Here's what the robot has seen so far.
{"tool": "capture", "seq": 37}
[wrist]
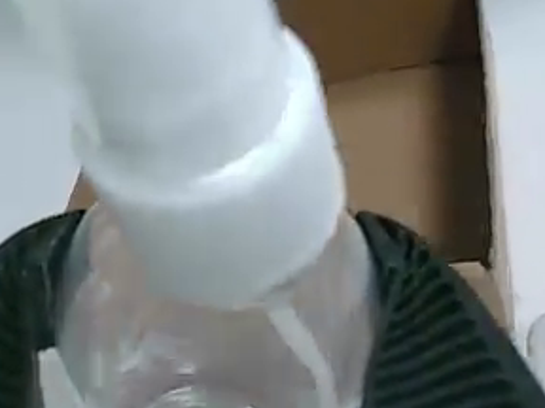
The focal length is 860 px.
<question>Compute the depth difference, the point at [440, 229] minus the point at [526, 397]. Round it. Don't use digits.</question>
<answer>twenty-three centimetres</answer>
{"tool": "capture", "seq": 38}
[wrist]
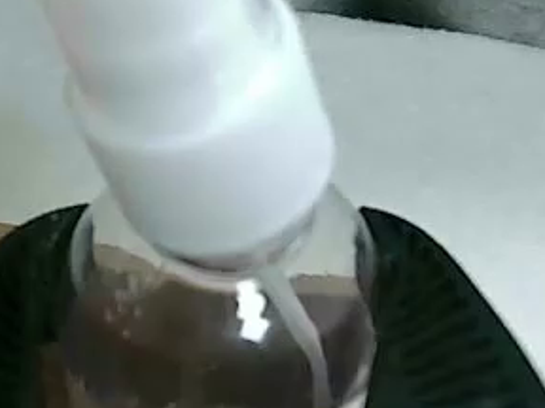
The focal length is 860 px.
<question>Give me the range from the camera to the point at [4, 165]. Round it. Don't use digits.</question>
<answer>twenty-two centimetres</answer>
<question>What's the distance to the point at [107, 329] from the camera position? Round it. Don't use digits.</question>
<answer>eleven centimetres</answer>
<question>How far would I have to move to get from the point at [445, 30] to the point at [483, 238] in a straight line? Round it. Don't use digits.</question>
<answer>seven centimetres</answer>
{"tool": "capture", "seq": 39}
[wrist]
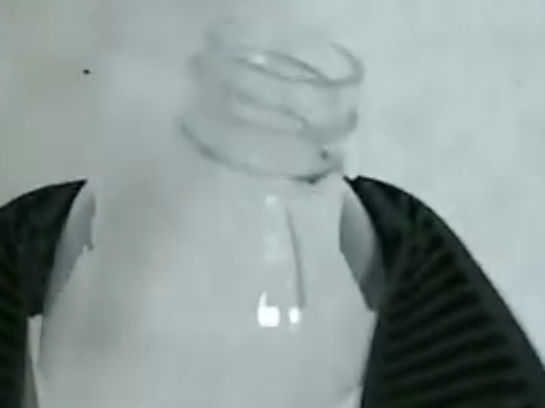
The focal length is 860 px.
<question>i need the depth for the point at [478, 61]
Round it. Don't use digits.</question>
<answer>sixteen centimetres</answer>
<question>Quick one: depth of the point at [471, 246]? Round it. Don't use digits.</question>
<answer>eighteen centimetres</answer>
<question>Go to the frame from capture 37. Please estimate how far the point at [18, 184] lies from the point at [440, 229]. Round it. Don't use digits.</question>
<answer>twenty-two centimetres</answer>
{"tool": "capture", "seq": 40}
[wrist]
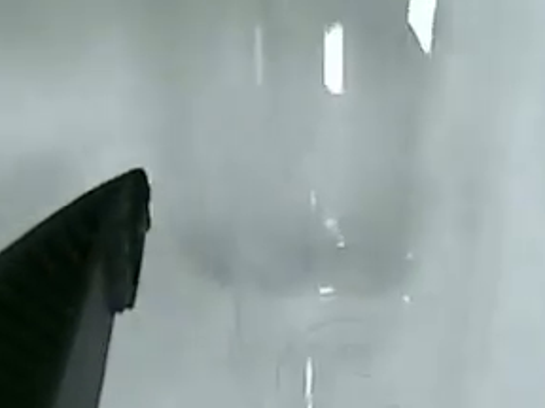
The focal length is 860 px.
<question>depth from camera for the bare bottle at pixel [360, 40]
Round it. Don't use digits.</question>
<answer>fifteen centimetres</answer>
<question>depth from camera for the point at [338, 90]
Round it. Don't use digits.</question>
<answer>fifteen centimetres</answer>
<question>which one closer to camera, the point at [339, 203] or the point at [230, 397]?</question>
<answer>the point at [339, 203]</answer>
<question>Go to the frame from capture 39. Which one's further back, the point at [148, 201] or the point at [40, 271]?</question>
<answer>the point at [148, 201]</answer>
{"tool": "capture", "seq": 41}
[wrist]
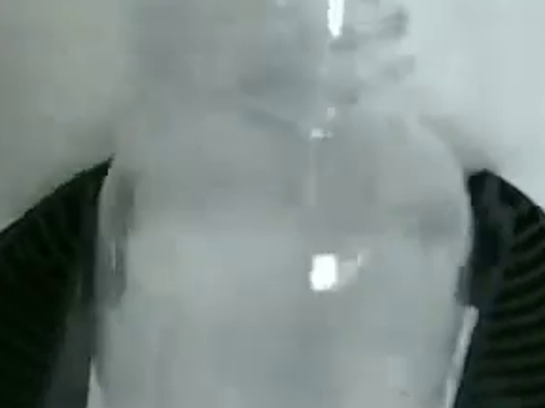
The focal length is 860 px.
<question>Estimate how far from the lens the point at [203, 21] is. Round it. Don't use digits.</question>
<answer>eleven centimetres</answer>
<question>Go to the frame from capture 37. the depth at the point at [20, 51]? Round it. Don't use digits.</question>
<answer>fifty-one centimetres</answer>
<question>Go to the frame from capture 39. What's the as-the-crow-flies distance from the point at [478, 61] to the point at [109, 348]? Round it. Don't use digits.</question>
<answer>nine centimetres</answer>
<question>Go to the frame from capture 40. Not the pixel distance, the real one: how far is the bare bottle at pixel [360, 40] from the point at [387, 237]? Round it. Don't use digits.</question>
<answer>four centimetres</answer>
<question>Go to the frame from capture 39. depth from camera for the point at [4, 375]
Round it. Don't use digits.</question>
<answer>nine centimetres</answer>
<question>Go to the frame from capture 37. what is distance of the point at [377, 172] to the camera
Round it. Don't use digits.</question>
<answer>thirty-five centimetres</answer>
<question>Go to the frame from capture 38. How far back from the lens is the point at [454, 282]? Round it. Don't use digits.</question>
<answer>twelve centimetres</answer>
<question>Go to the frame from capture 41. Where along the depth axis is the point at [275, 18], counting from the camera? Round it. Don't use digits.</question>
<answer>eleven centimetres</answer>
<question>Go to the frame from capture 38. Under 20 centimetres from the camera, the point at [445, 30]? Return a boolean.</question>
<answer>false</answer>
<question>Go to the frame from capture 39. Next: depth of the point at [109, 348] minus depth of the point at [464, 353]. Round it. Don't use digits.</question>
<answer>seven centimetres</answer>
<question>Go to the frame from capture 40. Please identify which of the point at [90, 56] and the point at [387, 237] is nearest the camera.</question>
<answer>the point at [90, 56]</answer>
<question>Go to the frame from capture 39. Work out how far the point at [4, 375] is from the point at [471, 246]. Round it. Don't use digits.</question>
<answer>eleven centimetres</answer>
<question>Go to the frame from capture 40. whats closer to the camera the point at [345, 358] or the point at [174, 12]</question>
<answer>the point at [174, 12]</answer>
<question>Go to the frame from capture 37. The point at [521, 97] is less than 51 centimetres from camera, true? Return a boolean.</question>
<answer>true</answer>
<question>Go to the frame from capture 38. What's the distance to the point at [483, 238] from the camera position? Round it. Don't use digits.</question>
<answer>twenty-one centimetres</answer>
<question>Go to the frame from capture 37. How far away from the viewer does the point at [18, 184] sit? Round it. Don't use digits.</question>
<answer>forty-three centimetres</answer>
